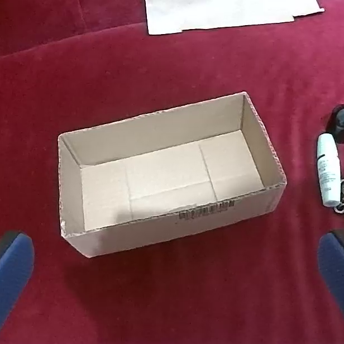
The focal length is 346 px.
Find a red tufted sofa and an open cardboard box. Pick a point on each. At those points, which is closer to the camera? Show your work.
Red tufted sofa: pixel (234, 307), depth ~ 30.5 cm
Open cardboard box: pixel (168, 170), depth ~ 40.1 cm
Comparison: 30.5 < 40.1
Closer: red tufted sofa
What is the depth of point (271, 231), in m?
0.349
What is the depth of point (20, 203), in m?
0.392
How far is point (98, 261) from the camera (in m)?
0.343
